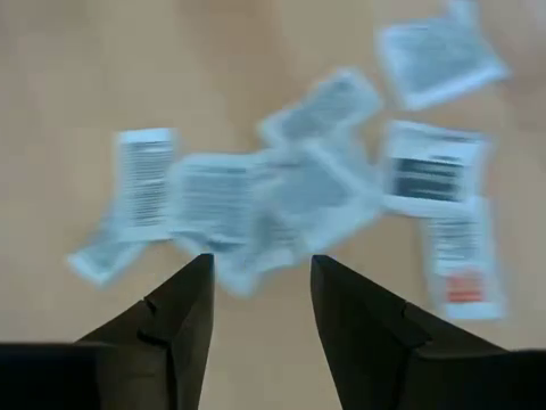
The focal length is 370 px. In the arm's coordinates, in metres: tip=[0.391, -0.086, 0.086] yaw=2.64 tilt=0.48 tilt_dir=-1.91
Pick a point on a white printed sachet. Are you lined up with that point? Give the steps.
White printed sachet: at (433, 160)
Going straight down, the gripper lands at: (264, 266)
Gap right in the image ≈ 0.086 m
Gap up in the image ≈ 0.053 m
Image right, in the arm's axes = (cos(yaw), sin(yaw)) = (cos(2.64), sin(2.64)) = (-0.877, 0.481)
Image up, in the arm's axes = (-sin(yaw), cos(yaw)) = (-0.481, -0.877)
Move = gap right × image right + gap up × image up = 0.086 × (-0.877, 0.481) + 0.053 × (-0.481, -0.877) = (-0.101, -0.005) m
New position = tip + move = (0.391, -0.086) + (-0.101, -0.005) = (0.290, -0.091) m
Distance to move = √((-0.101)² + (-0.005)²) = 0.101 m
Lined up (within 0.02 m)? 0.101 ≥ 0.02, so no
